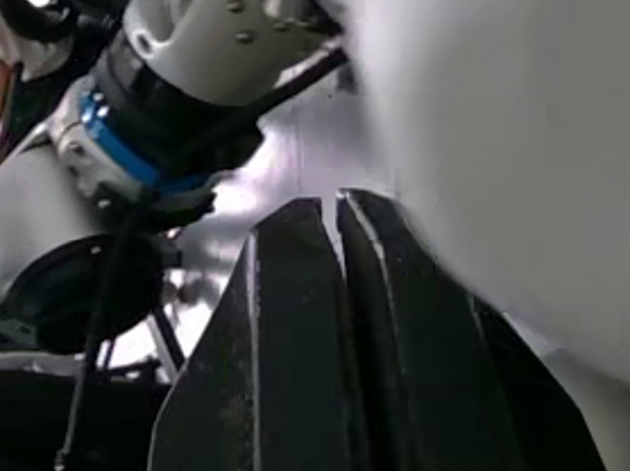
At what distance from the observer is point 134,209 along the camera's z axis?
0.329 meters

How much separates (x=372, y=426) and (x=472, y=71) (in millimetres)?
29

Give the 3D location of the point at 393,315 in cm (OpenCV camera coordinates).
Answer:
(0.6, 0.6, 7.2)

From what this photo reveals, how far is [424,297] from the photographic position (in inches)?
2.89

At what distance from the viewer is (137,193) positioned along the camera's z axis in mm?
326

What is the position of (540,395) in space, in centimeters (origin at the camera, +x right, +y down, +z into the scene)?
(1.7, 1.2, 7.0)

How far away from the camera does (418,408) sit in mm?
66

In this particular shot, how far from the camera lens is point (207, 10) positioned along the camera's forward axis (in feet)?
0.886

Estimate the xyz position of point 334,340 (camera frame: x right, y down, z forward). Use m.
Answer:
(0.001, 0.008, 0.070)

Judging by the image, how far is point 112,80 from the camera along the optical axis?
310 mm

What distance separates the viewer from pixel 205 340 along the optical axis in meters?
0.073

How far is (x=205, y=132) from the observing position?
314mm

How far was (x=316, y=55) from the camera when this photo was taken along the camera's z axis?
1.079ft

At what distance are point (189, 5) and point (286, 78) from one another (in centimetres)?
6.3

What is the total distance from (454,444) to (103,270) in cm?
28.1
